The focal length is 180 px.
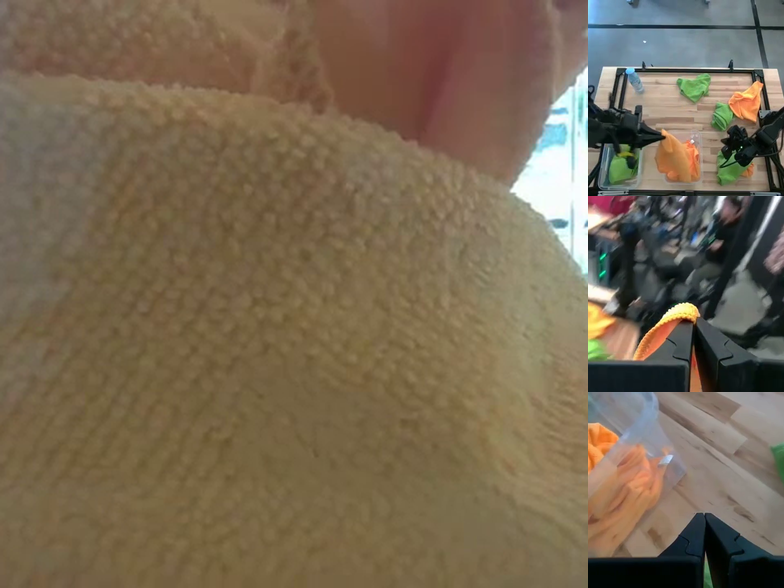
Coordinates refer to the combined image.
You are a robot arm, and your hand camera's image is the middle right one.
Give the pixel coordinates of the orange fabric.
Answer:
(665,322)

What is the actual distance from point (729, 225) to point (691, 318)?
5.793 ft

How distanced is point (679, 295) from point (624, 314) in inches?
15.92

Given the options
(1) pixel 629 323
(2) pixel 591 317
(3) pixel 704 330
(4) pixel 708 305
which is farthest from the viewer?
(1) pixel 629 323

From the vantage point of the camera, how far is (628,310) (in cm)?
74.0

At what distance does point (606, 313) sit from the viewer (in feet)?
2.505

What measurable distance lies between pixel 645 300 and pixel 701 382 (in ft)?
2.161

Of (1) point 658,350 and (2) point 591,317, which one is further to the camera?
(2) point 591,317

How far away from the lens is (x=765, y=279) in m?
2.148

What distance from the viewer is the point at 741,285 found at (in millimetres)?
2773

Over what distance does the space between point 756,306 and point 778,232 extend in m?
0.932

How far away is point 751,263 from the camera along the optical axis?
2.615m

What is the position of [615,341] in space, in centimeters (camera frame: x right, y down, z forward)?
(-28.0, 18.5, 67.8)

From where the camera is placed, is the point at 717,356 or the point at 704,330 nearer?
the point at 717,356

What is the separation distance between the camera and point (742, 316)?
2120 mm

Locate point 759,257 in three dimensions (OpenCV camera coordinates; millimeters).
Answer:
(969, -480, 2381)

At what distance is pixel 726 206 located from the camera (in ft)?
5.367

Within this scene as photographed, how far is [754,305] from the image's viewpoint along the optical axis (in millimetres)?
2389
